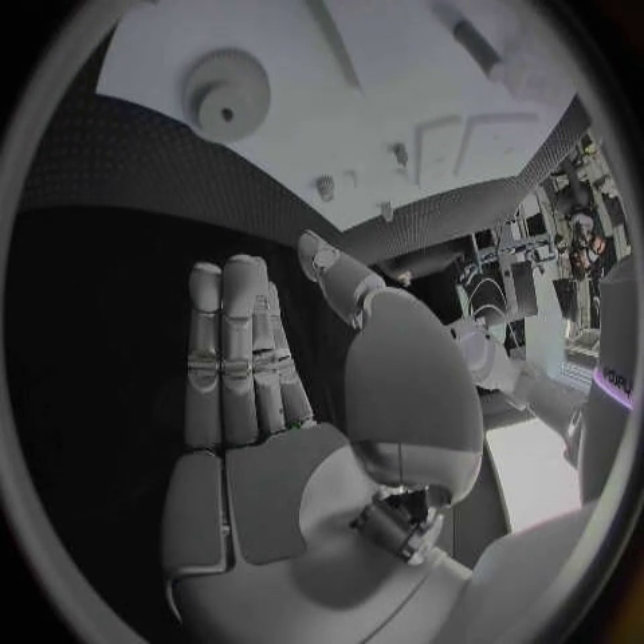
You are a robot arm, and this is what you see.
How far are the spot at 256,160 and the spot at 381,246 from each other? Answer in centimeters. Answer: 47.7 centimeters
Need the closer of the spot at 381,246 and the spot at 337,158 to the camera. Answer: The spot at 337,158
Estimate the camera's range to the spot at 287,146. Answer in centimeters. Answer: 14.3 centimeters
how far apart the spot at 302,161 and the spot at 337,158
Answer in centimeters. Answer: 4.0 centimeters
